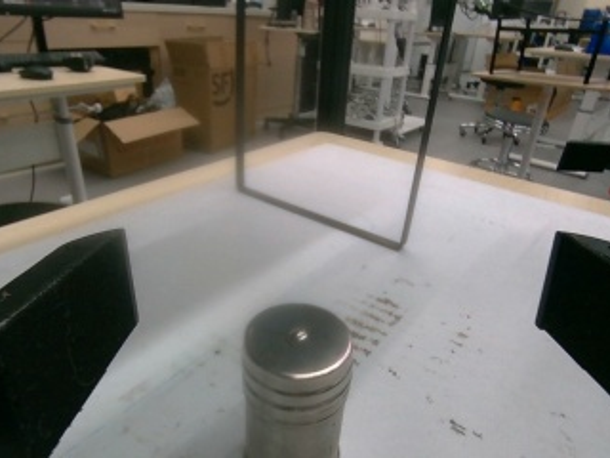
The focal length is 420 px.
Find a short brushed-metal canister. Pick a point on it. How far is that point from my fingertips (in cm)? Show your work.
Where the fingertips would meet: at (329, 257), depth ≈ 11.4 cm
Short brushed-metal canister: at (298, 346), depth ≈ 14.5 cm
Ahead = object depth − fingertip depth = 14.5 − 11.4 = 3.1 cm
Right of the fingertips ≈ -0.8 cm
Down from the fingertips ≈ 3.3 cm
Total distance = √(ahead² + right² + down²) = √(3.1² + (-0.8)² + 3.3²) = 4.6 cm
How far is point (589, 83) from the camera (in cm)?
128.2
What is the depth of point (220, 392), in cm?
22.2
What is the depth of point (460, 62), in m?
4.963
